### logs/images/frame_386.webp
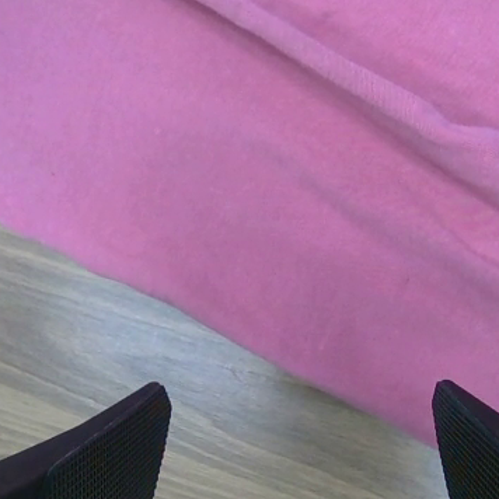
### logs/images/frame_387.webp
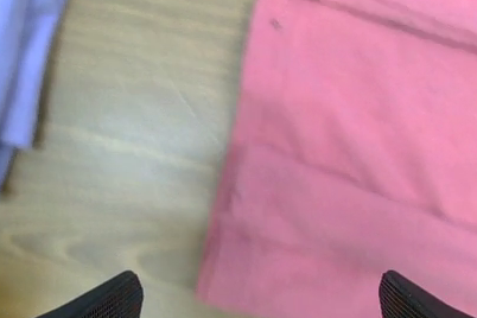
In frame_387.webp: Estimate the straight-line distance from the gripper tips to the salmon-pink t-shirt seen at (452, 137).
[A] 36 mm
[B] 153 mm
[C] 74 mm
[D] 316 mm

[B] 153 mm

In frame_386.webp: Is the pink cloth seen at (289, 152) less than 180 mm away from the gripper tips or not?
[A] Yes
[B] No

[A] Yes

